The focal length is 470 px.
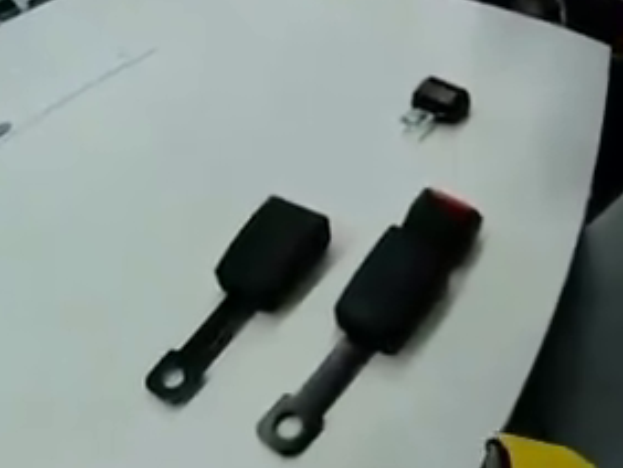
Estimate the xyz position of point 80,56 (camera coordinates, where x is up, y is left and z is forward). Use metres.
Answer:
(0.273, 0.343, 0.613)

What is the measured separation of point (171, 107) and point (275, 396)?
1.140 feet

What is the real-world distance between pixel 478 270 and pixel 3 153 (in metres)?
0.497

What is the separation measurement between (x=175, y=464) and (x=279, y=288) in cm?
12.5

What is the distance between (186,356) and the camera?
0.895ft

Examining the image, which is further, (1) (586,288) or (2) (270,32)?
(2) (270,32)

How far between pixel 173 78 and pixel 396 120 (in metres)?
0.274

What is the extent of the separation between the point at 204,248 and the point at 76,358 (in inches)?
4.85

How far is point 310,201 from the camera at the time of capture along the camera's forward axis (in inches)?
14.53

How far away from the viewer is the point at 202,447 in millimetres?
237

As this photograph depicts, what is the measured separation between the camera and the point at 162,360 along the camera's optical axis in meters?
0.270

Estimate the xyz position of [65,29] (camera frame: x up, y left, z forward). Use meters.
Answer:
(0.382, 0.442, 0.719)

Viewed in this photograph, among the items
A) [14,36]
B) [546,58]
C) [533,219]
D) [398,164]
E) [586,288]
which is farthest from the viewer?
[14,36]

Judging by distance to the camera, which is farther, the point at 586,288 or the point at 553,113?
the point at 553,113

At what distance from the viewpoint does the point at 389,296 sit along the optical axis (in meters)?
0.273

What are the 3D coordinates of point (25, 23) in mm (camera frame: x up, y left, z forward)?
(462, 601, 800)

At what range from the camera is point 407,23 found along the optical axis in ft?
2.022

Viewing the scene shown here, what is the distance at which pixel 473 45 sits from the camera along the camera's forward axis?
566mm

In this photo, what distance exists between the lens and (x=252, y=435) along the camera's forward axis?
243mm

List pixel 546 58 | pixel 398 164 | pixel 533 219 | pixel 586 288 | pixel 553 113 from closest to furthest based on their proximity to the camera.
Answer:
pixel 586 288
pixel 533 219
pixel 398 164
pixel 553 113
pixel 546 58

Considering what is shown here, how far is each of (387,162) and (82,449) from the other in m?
0.321

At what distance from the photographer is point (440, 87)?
440 mm
